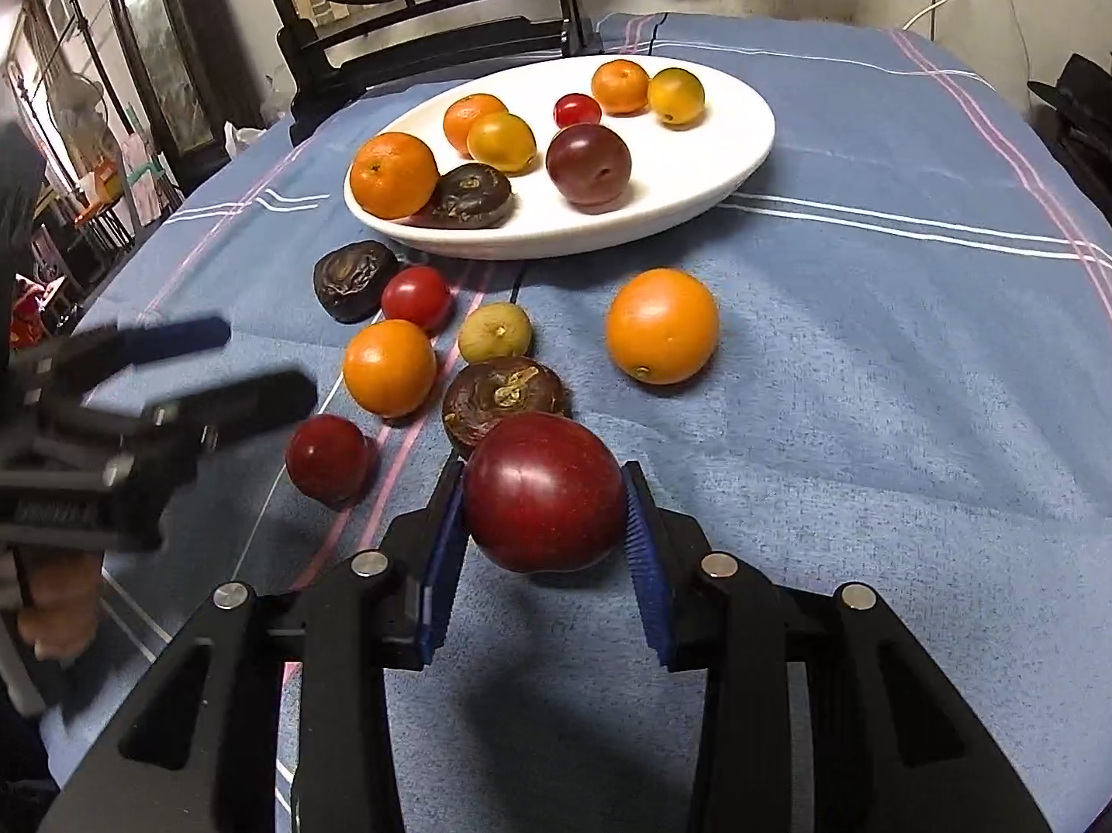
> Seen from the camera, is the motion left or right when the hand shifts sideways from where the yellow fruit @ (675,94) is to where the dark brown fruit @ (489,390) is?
left
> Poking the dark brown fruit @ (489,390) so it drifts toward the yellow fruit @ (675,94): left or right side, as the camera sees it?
left
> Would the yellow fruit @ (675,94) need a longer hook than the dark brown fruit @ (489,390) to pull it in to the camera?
yes
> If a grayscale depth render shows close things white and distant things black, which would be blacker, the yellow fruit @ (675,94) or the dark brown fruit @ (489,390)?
the yellow fruit
